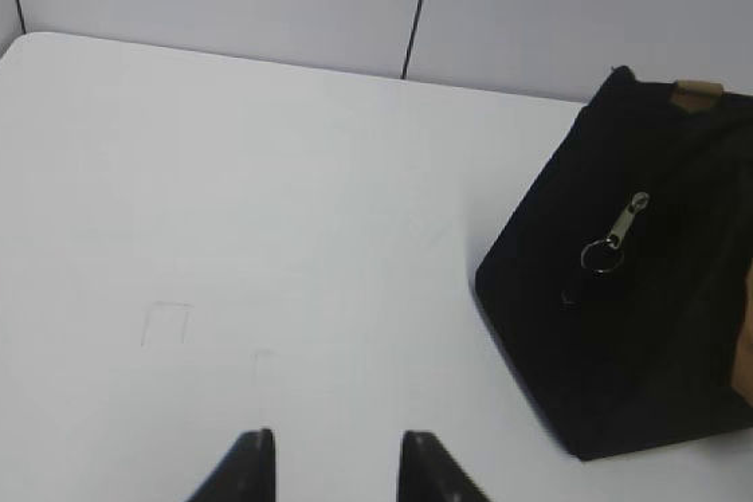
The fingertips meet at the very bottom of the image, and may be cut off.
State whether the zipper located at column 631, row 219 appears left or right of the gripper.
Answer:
The answer is right.
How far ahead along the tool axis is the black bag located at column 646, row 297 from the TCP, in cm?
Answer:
Approximately 22.7 cm.
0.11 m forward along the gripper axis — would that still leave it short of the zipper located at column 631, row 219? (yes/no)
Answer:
yes
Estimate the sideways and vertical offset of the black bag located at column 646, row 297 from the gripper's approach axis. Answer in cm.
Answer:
Move 16.4 cm to the right and 4.7 cm down.
